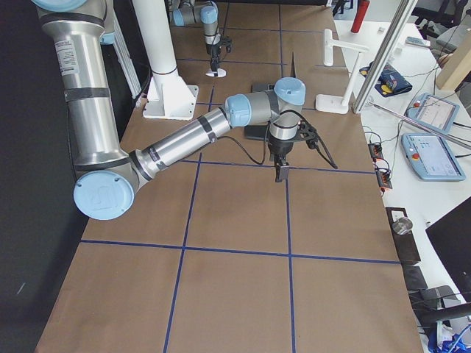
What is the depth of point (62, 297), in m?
0.93
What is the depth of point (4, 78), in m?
0.72
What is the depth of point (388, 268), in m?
0.98
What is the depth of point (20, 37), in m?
0.77
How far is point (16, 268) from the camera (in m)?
0.86
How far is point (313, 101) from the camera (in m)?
1.49
